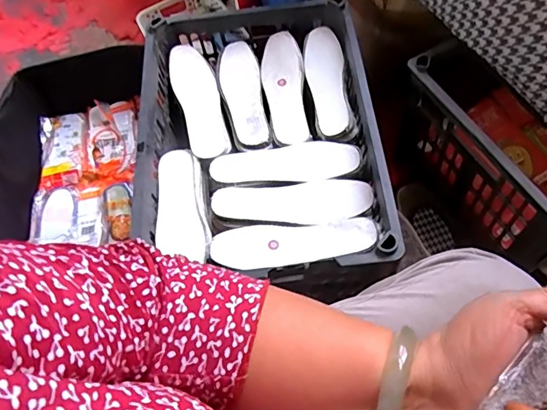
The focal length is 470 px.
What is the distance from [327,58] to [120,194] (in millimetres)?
456

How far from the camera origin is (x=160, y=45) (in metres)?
0.815

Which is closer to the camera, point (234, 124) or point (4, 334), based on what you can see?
point (4, 334)

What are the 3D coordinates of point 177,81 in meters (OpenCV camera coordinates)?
(-0.167, -0.216, 0.830)

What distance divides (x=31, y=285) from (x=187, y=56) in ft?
2.271

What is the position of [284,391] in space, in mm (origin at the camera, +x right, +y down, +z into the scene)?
(7, 110, 278)

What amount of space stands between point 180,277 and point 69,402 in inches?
4.84

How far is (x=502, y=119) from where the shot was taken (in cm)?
87.7

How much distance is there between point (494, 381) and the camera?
25.1 centimetres

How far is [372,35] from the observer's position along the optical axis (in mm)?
855

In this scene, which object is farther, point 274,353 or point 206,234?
point 206,234

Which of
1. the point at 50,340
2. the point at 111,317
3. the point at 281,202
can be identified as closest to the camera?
the point at 50,340

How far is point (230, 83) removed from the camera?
81.3cm

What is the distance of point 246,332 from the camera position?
0.289 metres

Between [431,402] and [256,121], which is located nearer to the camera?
[431,402]

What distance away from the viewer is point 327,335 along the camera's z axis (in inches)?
11.02

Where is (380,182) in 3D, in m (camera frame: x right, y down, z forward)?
(0.145, -0.031, 0.633)

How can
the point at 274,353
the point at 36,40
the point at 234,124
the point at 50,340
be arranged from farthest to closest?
1. the point at 36,40
2. the point at 234,124
3. the point at 274,353
4. the point at 50,340

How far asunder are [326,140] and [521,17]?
30.9 cm

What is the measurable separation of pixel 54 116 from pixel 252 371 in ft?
3.030

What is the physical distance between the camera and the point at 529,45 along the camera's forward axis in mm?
598

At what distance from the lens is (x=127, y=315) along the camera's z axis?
27.0 centimetres

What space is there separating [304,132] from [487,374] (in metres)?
0.544
